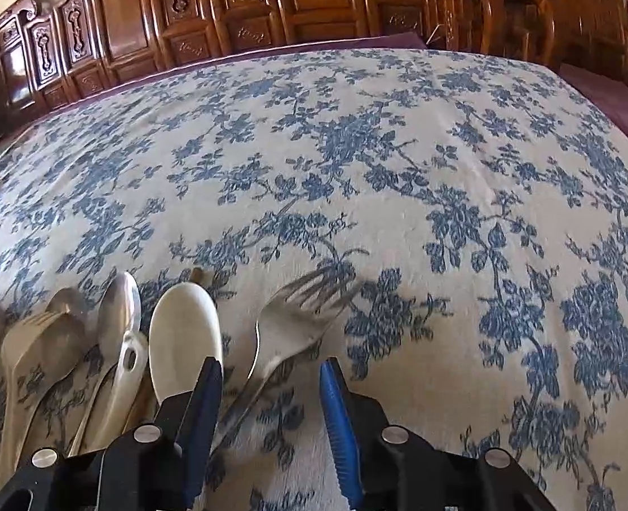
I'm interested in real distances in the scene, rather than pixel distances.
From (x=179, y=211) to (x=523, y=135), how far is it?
27.8 centimetres

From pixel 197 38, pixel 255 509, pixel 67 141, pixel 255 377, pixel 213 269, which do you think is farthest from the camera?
pixel 197 38

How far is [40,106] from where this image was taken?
112.9 cm

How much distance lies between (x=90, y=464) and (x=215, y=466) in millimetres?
56

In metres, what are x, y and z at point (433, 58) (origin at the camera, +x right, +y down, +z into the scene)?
(0.167, -0.265, 0.395)

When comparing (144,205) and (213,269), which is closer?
(213,269)

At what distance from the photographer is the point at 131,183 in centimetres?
25.0

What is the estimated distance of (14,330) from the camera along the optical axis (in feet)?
0.396

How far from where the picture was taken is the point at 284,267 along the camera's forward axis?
170 millimetres

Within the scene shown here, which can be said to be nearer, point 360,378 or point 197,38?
point 360,378

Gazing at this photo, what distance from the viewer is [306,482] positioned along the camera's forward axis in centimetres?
10.1

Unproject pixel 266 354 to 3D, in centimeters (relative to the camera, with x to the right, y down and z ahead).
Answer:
(-1.7, 3.7, 12.4)

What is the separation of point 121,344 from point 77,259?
9.8 centimetres

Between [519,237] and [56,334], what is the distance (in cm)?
24.3

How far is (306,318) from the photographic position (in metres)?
0.138

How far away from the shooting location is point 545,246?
16.2 cm

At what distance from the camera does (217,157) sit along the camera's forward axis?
0.838ft

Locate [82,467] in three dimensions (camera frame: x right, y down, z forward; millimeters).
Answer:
(-55, 51, 58)

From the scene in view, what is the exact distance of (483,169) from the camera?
0.211 meters

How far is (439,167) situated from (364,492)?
0.661 ft

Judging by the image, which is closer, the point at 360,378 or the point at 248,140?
the point at 360,378

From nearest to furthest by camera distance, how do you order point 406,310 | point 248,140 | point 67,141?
1. point 406,310
2. point 248,140
3. point 67,141

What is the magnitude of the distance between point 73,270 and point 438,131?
0.284m
